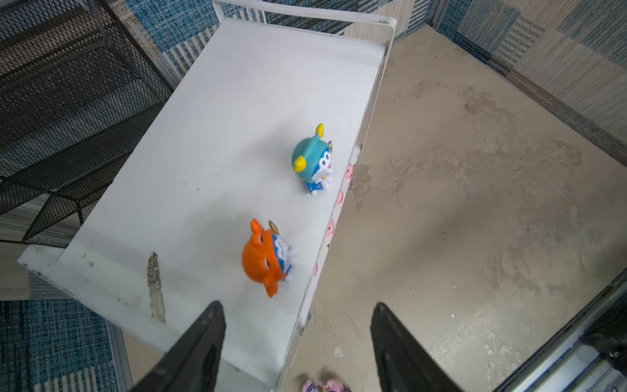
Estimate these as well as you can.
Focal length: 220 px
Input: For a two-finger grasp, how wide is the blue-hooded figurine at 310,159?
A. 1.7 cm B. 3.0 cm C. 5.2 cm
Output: B. 3.0 cm
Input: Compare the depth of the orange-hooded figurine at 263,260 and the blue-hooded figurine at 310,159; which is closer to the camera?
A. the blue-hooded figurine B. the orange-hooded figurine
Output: B. the orange-hooded figurine
